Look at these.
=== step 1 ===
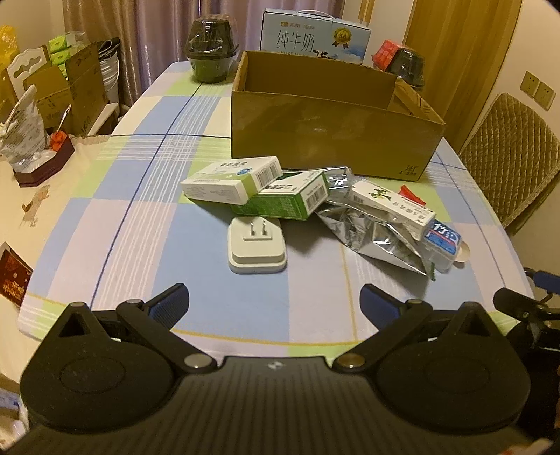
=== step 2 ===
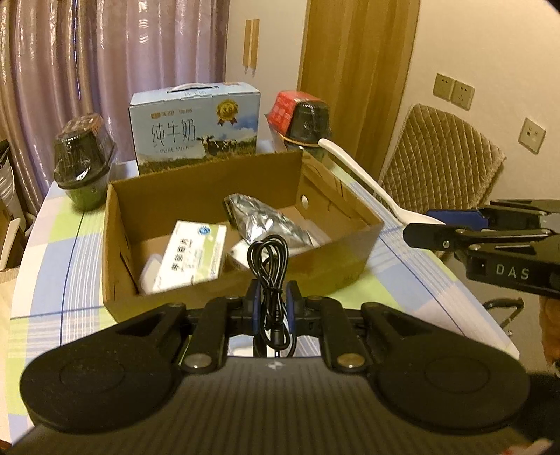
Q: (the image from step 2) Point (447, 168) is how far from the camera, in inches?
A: about 29.1 in
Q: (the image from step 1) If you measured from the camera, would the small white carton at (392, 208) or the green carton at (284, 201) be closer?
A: the green carton
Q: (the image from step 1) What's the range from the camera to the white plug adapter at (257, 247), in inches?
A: about 10.7 in
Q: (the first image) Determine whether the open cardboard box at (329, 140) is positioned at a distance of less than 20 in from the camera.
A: yes
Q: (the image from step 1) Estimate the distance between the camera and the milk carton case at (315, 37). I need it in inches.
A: about 20.6 in
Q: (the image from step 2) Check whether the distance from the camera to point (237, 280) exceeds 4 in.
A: yes
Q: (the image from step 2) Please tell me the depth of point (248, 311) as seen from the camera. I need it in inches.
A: about 3.9 in
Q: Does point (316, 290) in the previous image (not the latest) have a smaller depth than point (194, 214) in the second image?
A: yes
